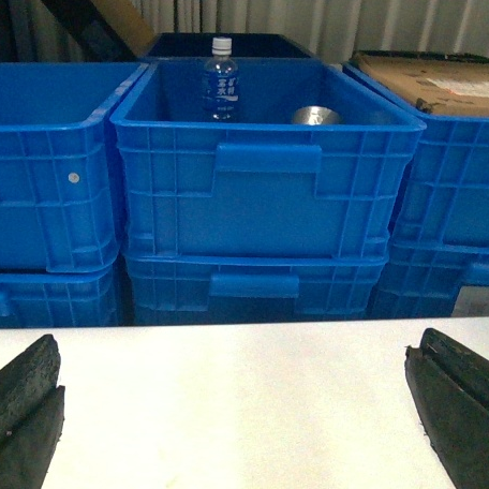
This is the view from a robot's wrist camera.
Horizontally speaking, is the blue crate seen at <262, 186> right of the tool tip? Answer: Yes
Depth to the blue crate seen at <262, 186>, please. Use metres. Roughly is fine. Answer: 0.45
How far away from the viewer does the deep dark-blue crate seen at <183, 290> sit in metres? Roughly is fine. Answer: 0.52
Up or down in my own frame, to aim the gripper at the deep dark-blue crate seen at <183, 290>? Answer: down
